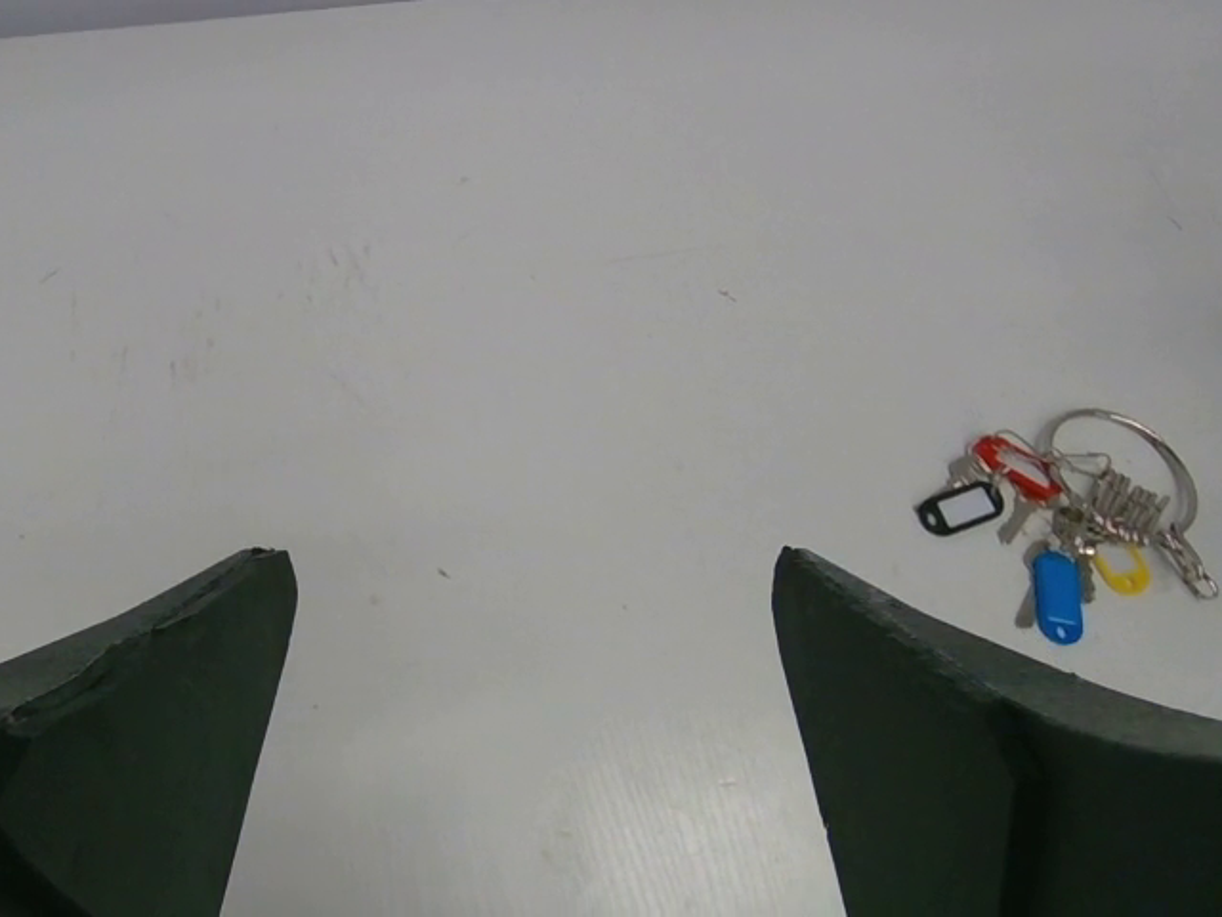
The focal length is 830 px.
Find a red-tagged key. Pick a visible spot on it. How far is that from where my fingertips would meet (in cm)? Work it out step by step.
Where the fingertips would meet: pixel (530, 569), depth ≈ 14.9 cm
Red-tagged key: pixel (1012, 459), depth ≈ 43.5 cm
Ahead = object depth - fingertip depth = 43.5 - 14.9 = 28.6 cm
Right of the fingertips ≈ 25.2 cm
Down from the fingertips ≈ -2.2 cm
Straight-line distance = sqrt(ahead^2 + right^2 + down^2) = sqrt(28.6^2 + 25.2^2 + (-2.2)^2) = 38.2 cm
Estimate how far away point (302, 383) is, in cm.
44.5
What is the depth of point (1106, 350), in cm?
46.9
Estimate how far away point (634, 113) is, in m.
0.54
